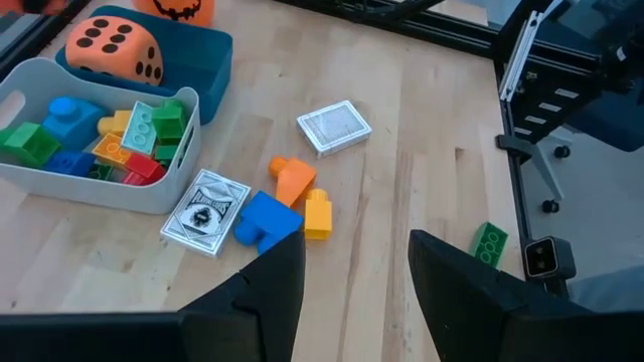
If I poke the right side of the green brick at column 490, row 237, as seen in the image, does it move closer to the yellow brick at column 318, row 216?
yes

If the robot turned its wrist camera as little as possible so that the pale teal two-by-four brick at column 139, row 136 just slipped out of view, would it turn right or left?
right

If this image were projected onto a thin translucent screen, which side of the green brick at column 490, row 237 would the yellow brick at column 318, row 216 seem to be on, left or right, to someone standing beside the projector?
left

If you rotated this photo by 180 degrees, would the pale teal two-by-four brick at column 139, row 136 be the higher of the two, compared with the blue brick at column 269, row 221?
no

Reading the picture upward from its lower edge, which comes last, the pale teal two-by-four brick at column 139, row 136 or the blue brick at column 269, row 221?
the pale teal two-by-four brick

